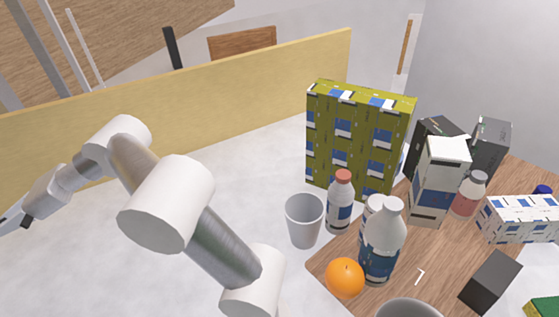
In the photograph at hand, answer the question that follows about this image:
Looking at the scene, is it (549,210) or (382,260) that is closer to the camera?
(382,260)

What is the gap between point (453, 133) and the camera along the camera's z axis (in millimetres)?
654

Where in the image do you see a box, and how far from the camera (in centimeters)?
[519,219], 58.8 centimeters

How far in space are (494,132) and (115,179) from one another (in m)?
0.94

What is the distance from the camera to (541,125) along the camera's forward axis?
2.932 feet

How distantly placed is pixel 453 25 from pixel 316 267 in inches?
36.63

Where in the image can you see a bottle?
(382, 242)

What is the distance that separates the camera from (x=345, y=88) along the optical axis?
618 mm

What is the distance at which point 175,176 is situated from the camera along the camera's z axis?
328 millimetres

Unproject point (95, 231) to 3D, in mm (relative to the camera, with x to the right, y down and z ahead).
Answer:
(-430, 170, 709)

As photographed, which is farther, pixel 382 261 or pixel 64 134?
pixel 64 134

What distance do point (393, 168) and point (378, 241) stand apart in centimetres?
19.4

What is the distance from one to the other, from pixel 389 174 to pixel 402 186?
15.6cm

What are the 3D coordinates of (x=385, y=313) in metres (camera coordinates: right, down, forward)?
(0.186, 0.270, 0.529)

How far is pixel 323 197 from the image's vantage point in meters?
0.76

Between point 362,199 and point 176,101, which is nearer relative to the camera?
point 362,199

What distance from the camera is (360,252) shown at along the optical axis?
1.816 feet

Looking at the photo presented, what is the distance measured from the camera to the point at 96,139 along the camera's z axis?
1.596 ft

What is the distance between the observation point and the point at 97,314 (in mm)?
565
